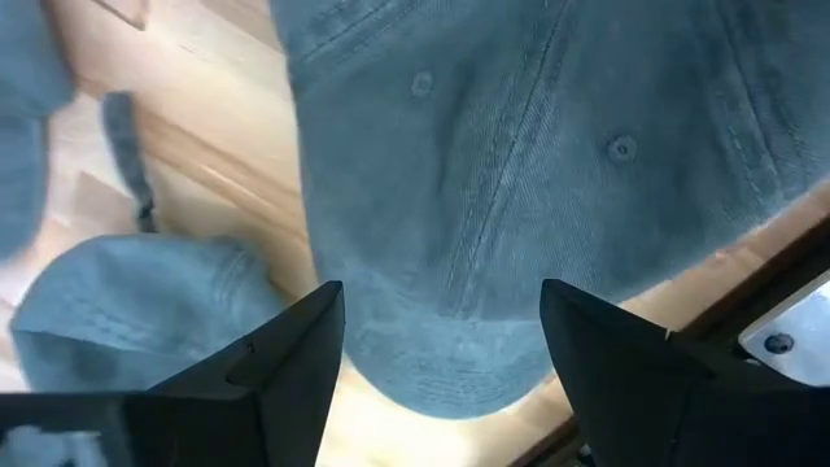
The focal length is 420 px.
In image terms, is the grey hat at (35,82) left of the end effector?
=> yes
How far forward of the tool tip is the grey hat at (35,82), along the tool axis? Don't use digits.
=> ten centimetres
